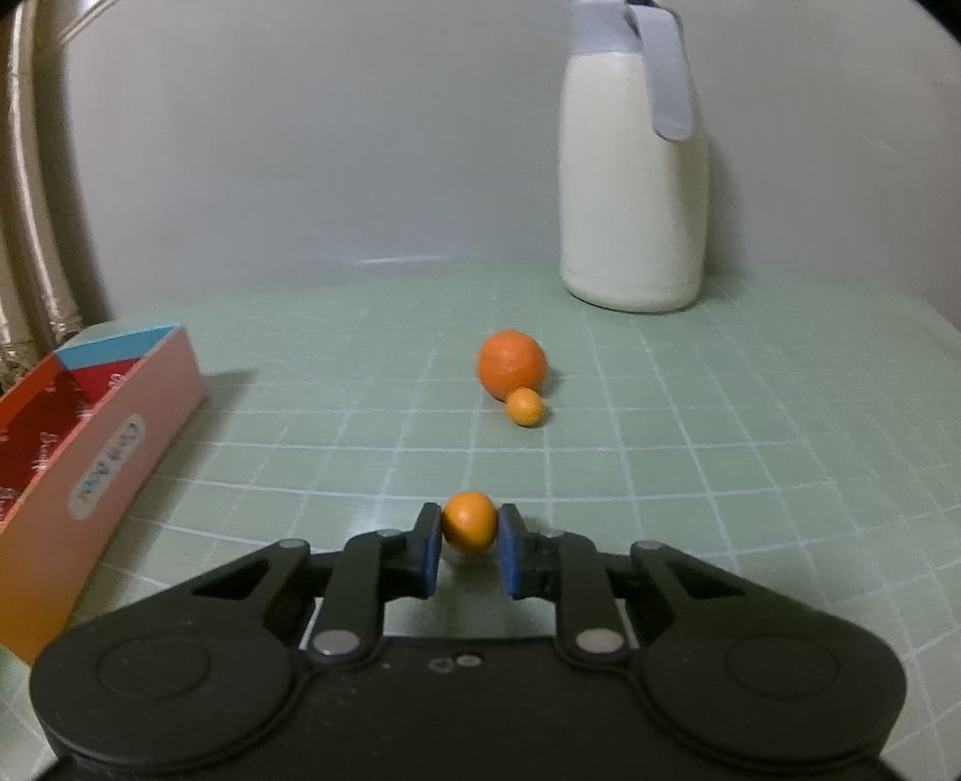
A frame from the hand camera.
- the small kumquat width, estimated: 2.2 cm
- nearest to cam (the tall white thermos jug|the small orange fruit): The small orange fruit
